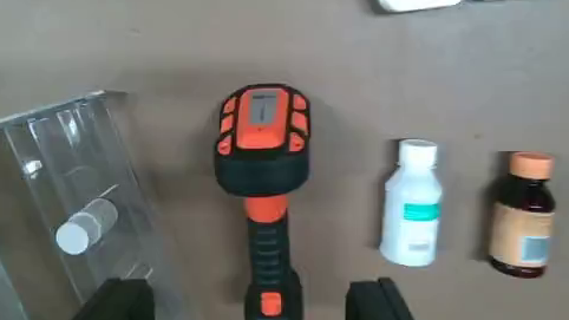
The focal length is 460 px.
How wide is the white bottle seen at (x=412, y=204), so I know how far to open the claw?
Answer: 4.4 cm wide.
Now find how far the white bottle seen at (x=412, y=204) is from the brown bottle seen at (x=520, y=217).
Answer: That's roughly 8.8 cm.
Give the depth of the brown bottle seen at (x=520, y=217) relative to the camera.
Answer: I'd estimate 36.5 cm.
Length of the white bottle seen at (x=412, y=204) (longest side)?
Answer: I'd put the white bottle seen at (x=412, y=204) at 10.4 cm.
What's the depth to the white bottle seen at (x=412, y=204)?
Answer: About 36.5 cm from the camera.
